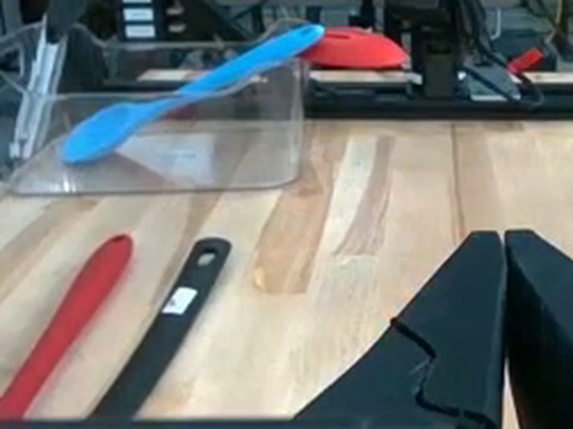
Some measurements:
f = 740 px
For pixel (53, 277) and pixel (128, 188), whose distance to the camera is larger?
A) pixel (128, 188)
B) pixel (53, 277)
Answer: A) pixel (128, 188)
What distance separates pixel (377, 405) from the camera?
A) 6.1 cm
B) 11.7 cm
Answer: A) 6.1 cm
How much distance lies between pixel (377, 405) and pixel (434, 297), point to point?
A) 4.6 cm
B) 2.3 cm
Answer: B) 2.3 cm
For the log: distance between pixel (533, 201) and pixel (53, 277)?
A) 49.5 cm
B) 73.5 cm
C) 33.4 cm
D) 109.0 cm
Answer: C) 33.4 cm
